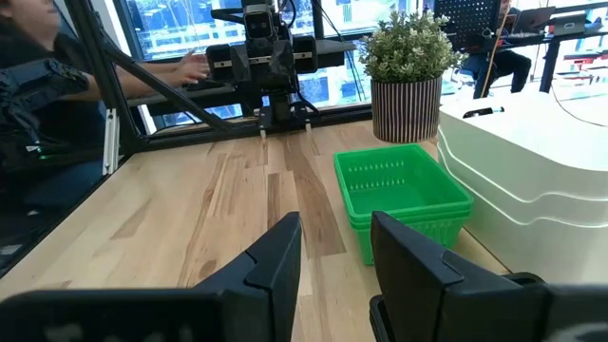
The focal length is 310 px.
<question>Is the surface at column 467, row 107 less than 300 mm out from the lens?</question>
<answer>No.</answer>
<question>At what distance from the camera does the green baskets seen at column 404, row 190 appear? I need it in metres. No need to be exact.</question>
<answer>It's about 0.43 m away.</answer>
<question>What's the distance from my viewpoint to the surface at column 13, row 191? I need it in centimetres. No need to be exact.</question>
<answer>About 57 cm from the camera.</answer>
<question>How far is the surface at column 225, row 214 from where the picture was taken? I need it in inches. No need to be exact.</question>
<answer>I'd say 17 in.</answer>
